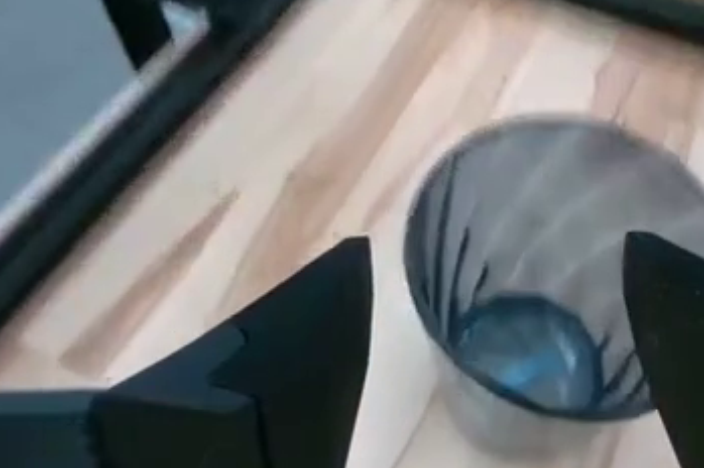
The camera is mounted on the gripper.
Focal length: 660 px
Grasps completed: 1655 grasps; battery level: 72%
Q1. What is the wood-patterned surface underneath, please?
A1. A translucent grey cup

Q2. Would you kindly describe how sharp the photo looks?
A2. Somewhat blurry and soft

Q3. Across and up/down, how far is the cup @ (561,283) from where the TCP is pointing in cm?
A3. Right by 4.1 cm / down by 8.7 cm.

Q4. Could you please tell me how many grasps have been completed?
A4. 1655 grasps

Q5. Determine if the end effector, advanced 30 cm along its pointing direction, would still be short of the cup @ (561,283).
A5. No.

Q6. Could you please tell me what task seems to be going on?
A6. The gripper appears to be positioning its open jaws to grasp a cup.

